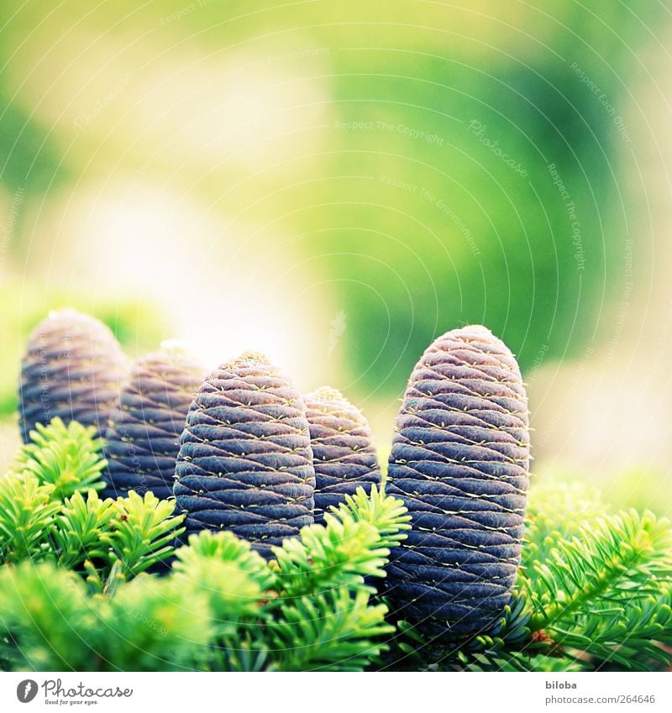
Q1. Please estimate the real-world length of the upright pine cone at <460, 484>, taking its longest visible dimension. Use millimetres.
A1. 67 millimetres

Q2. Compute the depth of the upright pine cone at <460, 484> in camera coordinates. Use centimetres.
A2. 23.4 centimetres

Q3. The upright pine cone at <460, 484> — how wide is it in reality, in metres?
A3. 0.029 metres

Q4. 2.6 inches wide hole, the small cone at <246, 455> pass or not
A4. Yes

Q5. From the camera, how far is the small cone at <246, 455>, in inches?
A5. 9.1 inches

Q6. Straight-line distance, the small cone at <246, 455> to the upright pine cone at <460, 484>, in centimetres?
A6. 4.6 centimetres

